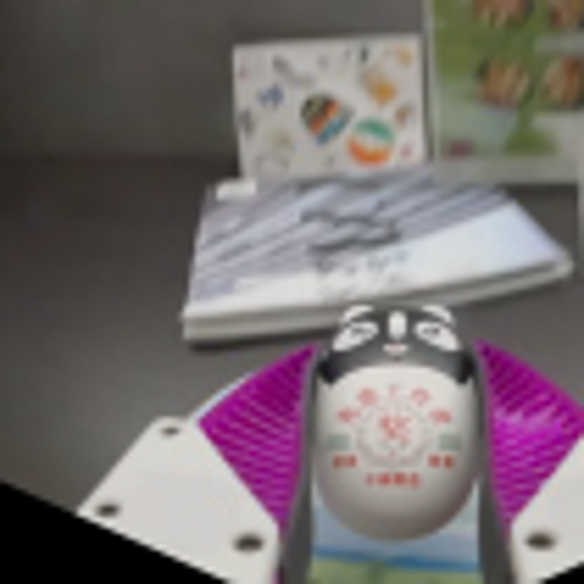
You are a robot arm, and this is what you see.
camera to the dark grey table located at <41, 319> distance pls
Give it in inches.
Around 15.2 inches

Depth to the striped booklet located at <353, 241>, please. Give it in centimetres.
Around 41.8 centimetres

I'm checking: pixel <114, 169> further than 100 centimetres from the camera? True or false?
False

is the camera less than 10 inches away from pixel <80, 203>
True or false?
False

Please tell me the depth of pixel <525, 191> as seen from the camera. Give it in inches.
Around 18.7 inches

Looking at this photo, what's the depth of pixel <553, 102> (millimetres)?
Around 411 millimetres

